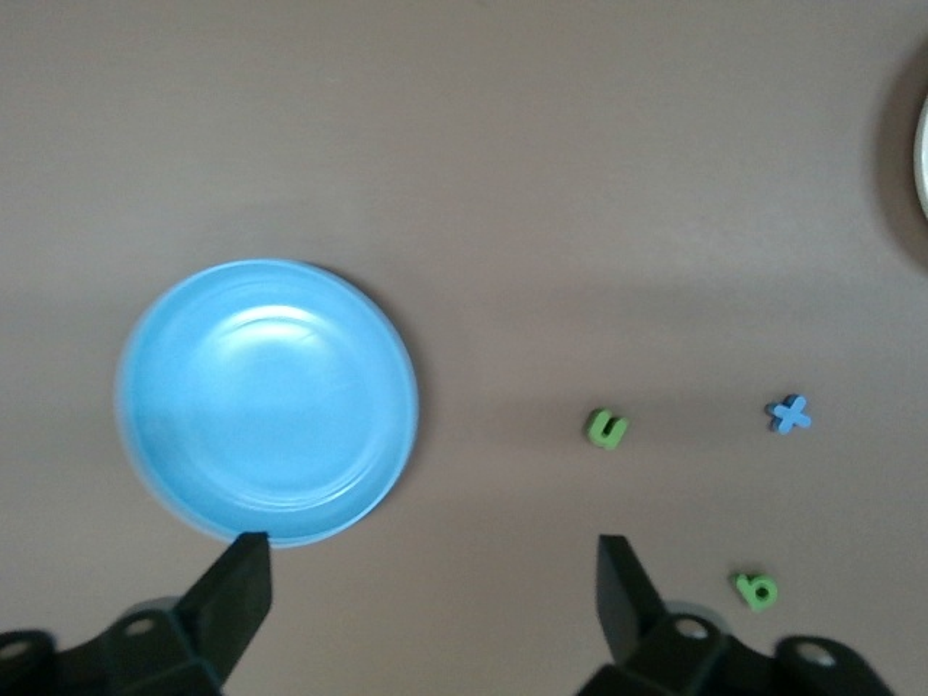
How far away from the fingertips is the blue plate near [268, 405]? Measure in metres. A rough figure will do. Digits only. 0.27
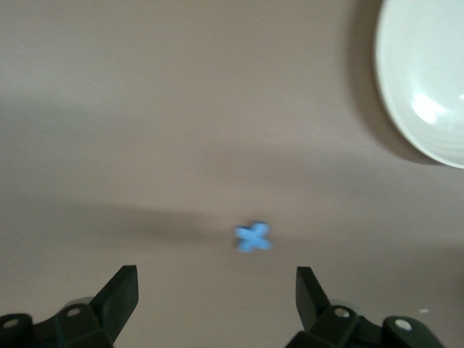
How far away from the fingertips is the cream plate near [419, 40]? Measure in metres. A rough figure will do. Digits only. 0.23
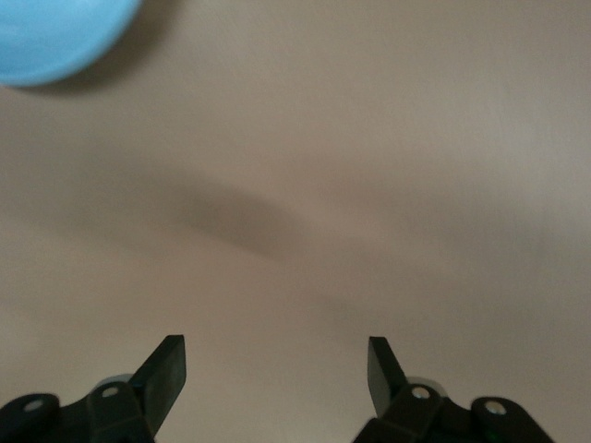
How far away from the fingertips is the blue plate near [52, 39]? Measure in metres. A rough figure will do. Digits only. 0.21
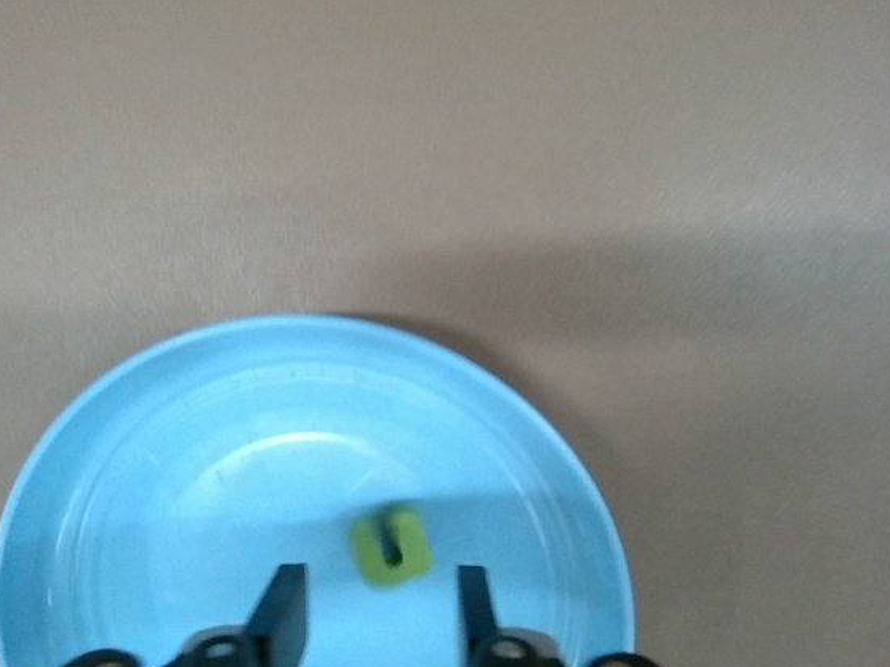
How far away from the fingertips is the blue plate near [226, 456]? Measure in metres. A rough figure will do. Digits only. 0.07
